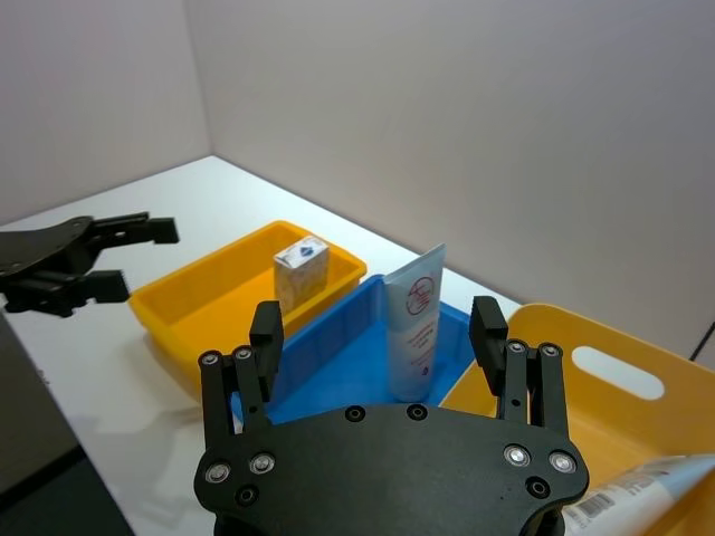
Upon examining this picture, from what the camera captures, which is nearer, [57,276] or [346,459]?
[346,459]

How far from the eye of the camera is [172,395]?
1.613ft

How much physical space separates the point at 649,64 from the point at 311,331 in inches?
15.82

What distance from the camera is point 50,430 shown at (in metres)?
1.10

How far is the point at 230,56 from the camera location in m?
0.78

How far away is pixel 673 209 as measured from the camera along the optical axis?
416mm

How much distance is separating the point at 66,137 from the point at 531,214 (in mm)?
791

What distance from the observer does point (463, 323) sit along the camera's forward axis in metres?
0.48

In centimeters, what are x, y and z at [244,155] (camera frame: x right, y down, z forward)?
(-24.1, -22.9, 91.4)

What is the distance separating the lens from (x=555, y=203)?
0.50 meters

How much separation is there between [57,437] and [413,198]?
1128 millimetres

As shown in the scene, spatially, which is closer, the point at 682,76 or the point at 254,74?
the point at 682,76

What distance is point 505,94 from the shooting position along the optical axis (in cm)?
47.5

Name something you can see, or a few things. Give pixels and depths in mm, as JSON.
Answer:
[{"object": "carton", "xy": [302, 275], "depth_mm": 514}]

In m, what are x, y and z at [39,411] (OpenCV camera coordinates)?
(-0.779, 0.356, 1.057)

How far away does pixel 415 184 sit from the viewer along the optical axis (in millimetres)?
632

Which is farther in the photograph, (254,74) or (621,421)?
(254,74)

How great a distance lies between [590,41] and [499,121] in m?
0.12
